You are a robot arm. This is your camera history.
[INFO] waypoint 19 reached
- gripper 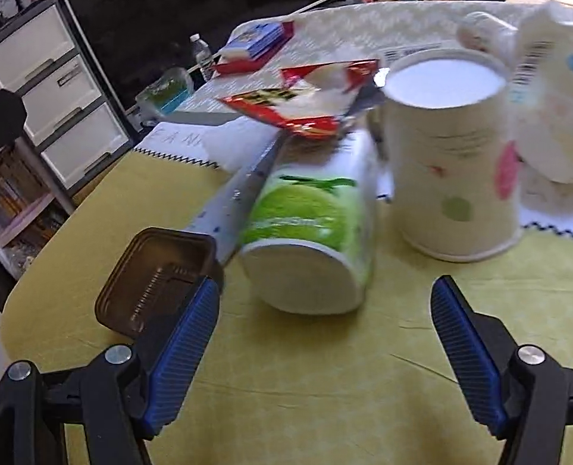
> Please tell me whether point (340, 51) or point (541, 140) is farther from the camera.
point (340, 51)
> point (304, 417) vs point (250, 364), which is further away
point (250, 364)
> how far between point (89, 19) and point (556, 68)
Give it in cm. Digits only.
150.6
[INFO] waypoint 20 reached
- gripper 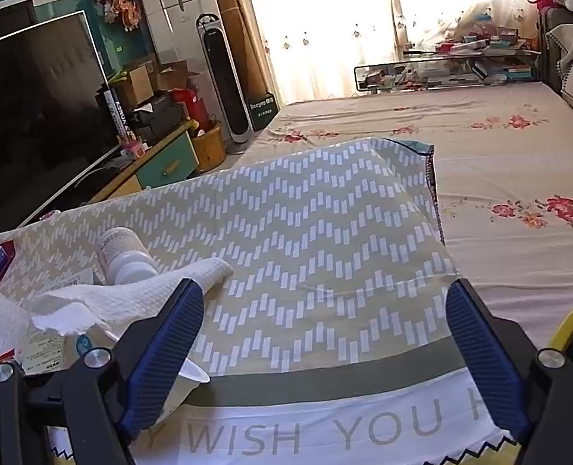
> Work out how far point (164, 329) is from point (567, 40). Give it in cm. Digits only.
210.8
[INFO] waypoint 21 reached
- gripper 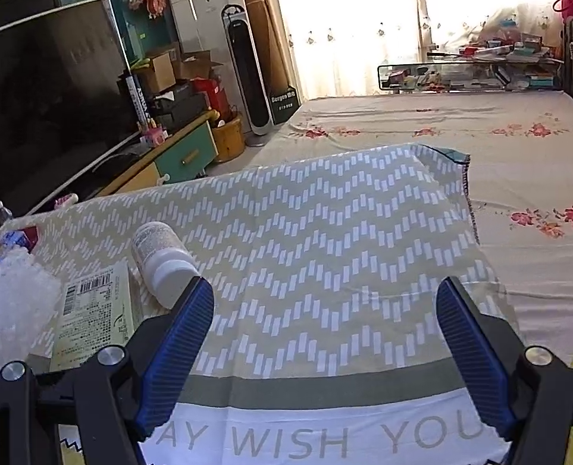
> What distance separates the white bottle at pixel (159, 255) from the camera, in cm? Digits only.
27.4
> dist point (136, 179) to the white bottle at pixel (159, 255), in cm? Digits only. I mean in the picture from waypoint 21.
151.0
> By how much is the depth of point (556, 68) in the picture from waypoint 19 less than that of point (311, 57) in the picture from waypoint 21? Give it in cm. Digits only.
241.3
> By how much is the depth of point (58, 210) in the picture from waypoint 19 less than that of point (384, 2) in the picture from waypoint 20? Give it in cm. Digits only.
81.8
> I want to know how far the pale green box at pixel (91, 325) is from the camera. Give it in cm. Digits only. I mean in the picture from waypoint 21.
24.6
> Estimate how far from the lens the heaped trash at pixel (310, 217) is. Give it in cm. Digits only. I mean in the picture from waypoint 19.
14.8
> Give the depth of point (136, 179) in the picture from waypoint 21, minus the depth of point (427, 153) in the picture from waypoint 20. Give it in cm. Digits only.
124.3
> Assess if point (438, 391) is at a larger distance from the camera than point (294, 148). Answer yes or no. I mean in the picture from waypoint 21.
no
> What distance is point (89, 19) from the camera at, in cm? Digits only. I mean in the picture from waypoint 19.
108.7
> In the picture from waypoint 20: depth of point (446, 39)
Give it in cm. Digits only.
209.6
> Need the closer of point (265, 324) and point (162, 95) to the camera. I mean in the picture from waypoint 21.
point (265, 324)
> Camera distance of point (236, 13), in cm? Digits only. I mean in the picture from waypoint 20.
234.0
